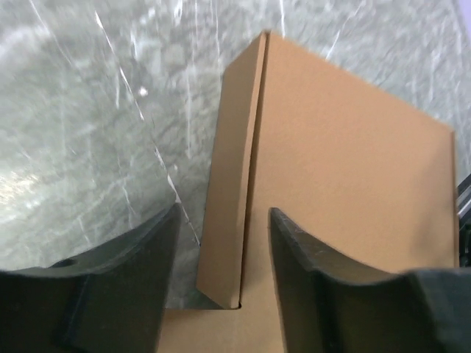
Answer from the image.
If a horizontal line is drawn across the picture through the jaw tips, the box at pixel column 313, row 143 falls above it.
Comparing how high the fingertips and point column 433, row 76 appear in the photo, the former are lower.
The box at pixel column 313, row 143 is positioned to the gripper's right.
